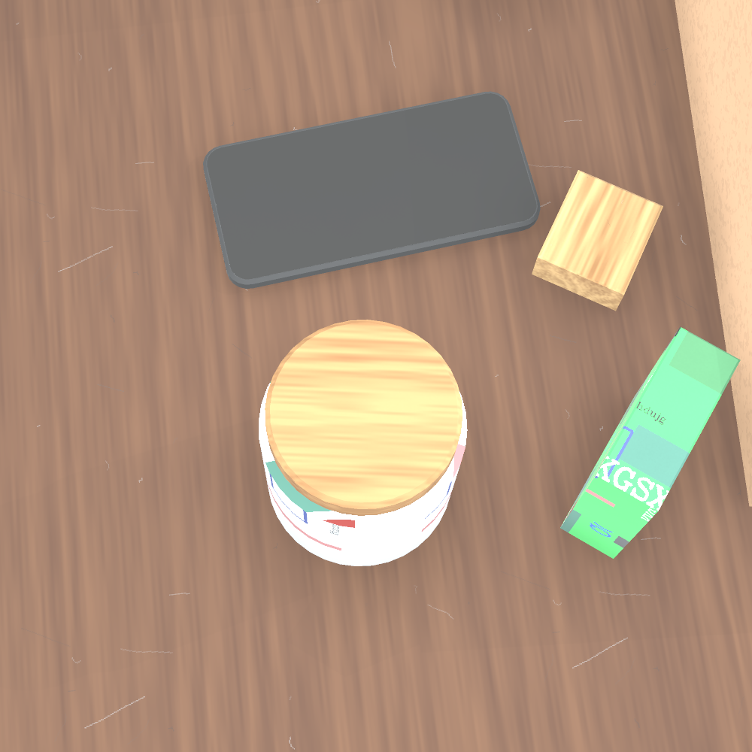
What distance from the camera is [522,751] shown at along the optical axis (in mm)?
600

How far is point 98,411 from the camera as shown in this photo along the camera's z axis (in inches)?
25.27

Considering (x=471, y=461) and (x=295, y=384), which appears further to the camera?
(x=471, y=461)

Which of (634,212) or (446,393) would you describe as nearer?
(446,393)

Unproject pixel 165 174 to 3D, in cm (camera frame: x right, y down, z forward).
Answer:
(-9.9, -9.6, 68.0)

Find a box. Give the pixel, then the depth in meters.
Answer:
[650,444], 0.546 meters

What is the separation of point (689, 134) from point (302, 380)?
26.3 cm

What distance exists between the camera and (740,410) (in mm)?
642

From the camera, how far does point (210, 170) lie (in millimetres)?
672

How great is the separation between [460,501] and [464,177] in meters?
0.15

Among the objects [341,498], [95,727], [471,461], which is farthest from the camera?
[471,461]

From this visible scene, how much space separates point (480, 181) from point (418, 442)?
0.602 ft

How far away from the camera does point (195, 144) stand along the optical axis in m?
0.69

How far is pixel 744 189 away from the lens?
62.0cm

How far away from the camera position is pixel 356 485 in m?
0.53

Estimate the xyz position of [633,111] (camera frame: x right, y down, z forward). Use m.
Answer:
(0.125, -0.128, 0.697)

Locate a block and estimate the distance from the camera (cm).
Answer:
[597, 240], 65.0 cm

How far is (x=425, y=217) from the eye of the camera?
2.188ft
